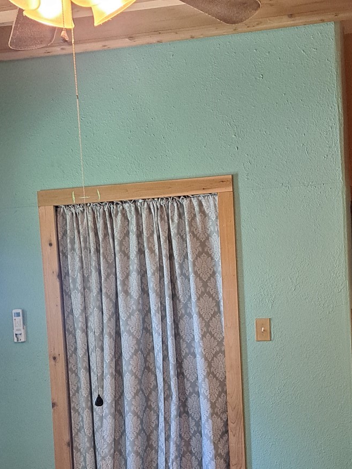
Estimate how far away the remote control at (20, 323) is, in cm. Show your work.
Edges: (17, 308), (20, 342)
True span across the line of sight ≈ 18.8 cm
Span in pixels = √((20 - 17)² + (342 - 308)²) = 34 px
Focal length ≈ 770 px
Distance = focal length × true span / span in pixels = 770 × 18.8 / 34 = 425.8 cm
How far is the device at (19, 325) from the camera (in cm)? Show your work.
Edges: (17, 308), (20, 342)
True span across the line of sight ≈ 19.0 cm
Span in pixels = √((20 - 17)² + (342 - 308)²) = 34 px
Distance = focal length × true span / span in pixels = 770 × 19.0 / 34 = 430.3 cm
